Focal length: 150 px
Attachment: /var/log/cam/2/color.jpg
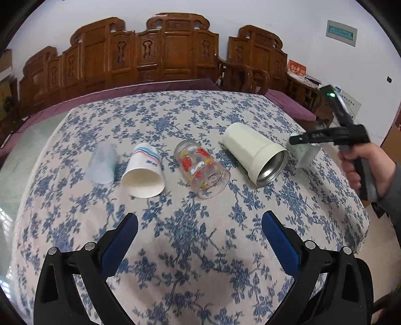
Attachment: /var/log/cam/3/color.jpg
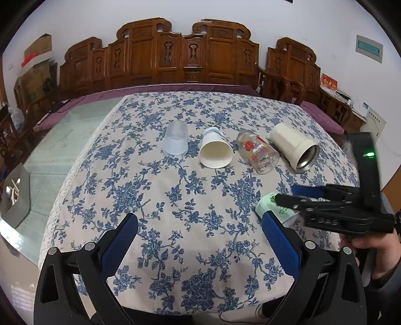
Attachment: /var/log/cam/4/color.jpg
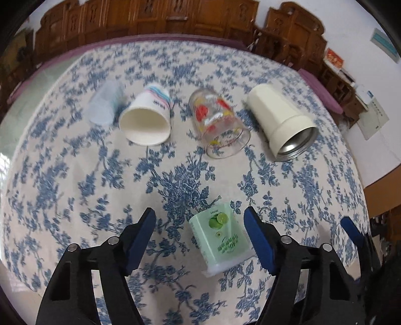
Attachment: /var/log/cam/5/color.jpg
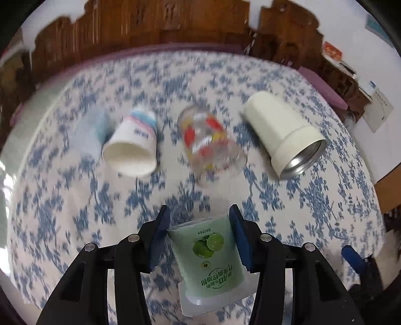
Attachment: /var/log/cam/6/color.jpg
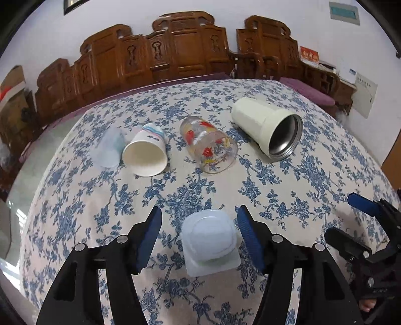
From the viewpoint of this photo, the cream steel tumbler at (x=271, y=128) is 20.6 cm away.
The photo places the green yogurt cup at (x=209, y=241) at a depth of 11.5 cm.
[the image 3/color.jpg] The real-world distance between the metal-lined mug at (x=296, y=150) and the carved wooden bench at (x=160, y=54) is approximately 134.2 cm.
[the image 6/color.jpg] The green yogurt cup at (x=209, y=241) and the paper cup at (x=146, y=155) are 16.7 cm apart.
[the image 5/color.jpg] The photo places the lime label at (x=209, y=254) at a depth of 8.6 cm.
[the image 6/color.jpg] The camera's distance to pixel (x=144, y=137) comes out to 22.1 cm.
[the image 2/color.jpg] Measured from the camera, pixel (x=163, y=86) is 97.2 cm away.
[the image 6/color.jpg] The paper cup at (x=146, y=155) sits 22.9 cm from the camera.
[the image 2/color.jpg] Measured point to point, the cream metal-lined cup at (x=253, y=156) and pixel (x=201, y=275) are 21.2 cm apart.
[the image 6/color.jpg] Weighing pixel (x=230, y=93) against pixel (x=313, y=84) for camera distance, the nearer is pixel (x=230, y=93).
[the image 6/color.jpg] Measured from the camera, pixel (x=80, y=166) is 28.5 cm away.
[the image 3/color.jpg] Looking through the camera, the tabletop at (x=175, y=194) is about 28.5 cm away.
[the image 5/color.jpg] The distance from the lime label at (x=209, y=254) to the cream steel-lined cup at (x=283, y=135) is 16.4 cm.
